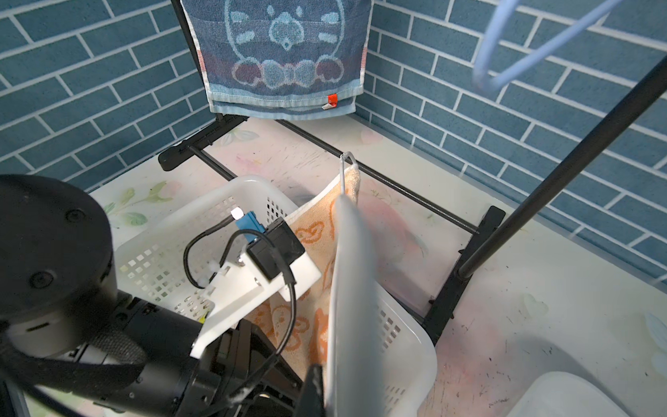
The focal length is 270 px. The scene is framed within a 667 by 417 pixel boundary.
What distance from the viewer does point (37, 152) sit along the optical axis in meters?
0.477

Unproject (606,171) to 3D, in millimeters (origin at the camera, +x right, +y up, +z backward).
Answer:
(408, 51, -420)

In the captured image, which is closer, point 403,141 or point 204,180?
point 204,180

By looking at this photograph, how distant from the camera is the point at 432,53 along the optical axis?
1.654 feet

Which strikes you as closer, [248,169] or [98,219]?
[98,219]

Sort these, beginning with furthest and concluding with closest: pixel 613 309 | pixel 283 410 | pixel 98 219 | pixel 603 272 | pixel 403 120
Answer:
pixel 403 120 > pixel 603 272 > pixel 613 309 > pixel 283 410 > pixel 98 219

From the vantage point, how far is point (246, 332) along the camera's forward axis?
0.176 metres

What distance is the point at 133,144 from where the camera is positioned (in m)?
0.594

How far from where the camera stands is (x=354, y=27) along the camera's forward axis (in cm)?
36.6

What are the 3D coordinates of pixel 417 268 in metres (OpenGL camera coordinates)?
(0.135, -0.092, -0.439)

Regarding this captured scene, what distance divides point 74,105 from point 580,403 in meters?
0.851

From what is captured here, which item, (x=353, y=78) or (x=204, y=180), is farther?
(x=204, y=180)

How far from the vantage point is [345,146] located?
2.011 feet

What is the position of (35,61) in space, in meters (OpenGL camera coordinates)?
(-0.478, 0.220, -0.425)

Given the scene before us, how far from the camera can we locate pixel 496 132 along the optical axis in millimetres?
501

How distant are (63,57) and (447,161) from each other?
73.3 cm

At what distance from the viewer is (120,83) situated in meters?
0.524

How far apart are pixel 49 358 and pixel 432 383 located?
0.275 metres

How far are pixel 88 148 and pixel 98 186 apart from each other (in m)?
0.085

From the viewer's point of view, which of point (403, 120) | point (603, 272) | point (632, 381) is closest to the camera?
point (632, 381)

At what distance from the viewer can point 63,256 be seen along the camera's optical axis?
108 millimetres

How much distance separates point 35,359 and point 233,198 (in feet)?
0.957

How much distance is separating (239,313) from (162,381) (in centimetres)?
5.0
